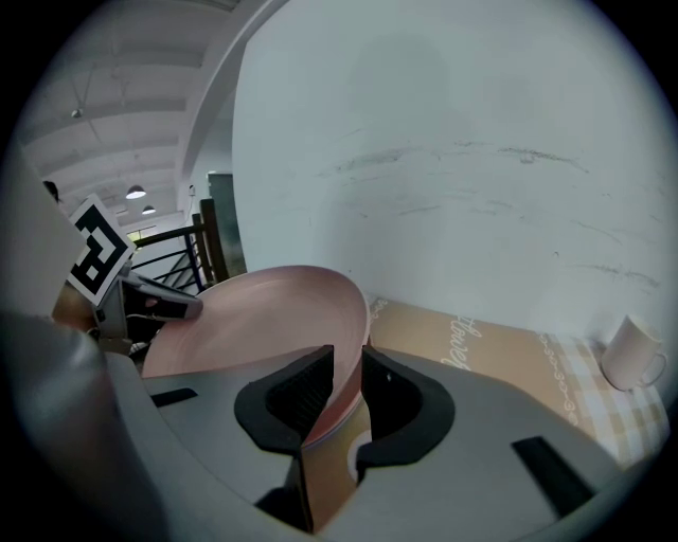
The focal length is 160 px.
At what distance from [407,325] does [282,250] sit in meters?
0.44

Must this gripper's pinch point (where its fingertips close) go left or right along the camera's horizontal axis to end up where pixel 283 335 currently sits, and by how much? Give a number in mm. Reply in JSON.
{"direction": "left", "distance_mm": 65}

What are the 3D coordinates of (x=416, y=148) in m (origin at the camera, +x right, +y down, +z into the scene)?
(0.120, -0.205, 0.221)

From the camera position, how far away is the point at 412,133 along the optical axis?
21.5 cm

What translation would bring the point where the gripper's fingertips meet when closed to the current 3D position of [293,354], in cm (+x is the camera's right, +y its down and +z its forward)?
(-4.7, 3.6, 4.5)

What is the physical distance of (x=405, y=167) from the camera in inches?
9.58

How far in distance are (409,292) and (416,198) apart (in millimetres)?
177

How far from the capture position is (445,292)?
26.2 cm

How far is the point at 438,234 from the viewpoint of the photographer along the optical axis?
24.6 centimetres

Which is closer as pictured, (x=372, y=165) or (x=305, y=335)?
(x=305, y=335)

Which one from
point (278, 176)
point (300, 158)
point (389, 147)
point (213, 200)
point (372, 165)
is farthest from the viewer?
point (213, 200)

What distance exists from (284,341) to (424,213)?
282 mm

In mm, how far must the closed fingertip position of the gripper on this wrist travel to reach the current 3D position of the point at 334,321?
58

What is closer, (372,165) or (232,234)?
(372,165)

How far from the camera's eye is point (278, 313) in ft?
0.63

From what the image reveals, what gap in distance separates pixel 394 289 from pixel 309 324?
0.675ft

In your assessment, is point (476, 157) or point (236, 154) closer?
point (476, 157)

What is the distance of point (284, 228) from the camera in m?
0.48

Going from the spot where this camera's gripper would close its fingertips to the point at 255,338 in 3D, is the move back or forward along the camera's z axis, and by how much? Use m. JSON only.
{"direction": "forward", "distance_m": 0.061}

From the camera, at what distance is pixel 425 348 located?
199 millimetres

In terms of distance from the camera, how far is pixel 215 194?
2998mm

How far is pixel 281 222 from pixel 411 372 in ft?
1.69

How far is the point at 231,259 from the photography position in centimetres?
356.3

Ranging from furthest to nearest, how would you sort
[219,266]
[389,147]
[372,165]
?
[219,266] > [372,165] > [389,147]

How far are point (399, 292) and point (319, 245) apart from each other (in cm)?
23.1

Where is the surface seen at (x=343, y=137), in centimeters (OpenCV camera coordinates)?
(-0.5, -28.1, 28.4)

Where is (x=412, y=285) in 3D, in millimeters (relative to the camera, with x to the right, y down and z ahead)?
(129, 31, 296)
